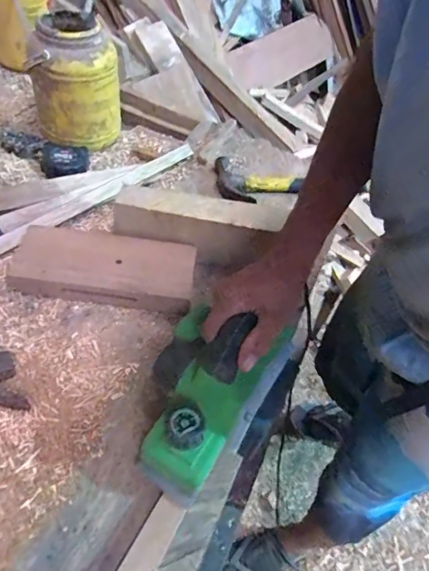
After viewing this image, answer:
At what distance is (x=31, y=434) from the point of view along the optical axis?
49.1 cm

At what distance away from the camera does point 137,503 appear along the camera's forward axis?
467 millimetres

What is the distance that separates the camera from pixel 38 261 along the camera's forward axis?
59.2cm

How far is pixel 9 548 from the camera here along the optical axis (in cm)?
43.0

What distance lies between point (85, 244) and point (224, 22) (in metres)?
1.251

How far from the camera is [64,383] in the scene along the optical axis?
53.7cm

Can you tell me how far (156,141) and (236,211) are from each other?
37.4cm

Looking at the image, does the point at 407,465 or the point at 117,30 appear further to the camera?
the point at 117,30

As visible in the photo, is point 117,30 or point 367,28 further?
point 367,28

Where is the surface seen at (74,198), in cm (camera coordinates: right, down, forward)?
(-24.1, -15.1, 71.9)

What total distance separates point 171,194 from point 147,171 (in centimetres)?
17.2

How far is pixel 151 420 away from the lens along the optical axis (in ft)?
1.737

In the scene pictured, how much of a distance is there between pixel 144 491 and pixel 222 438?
4.50 inches

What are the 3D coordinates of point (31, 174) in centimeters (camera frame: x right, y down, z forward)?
(-33.6, -20.5, 76.5)

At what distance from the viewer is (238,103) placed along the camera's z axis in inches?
56.46

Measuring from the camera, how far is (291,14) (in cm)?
187.2

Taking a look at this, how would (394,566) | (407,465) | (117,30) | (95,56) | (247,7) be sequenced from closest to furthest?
(407,465), (95,56), (394,566), (117,30), (247,7)

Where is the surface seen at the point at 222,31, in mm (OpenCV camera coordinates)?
(27, -897, 1471)

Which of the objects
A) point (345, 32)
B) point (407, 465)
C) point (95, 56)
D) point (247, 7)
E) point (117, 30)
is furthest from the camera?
point (345, 32)

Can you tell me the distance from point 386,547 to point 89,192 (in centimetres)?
113.4

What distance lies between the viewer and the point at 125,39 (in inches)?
48.39

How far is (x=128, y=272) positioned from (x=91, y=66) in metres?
0.388

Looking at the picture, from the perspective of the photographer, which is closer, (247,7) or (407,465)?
(407,465)
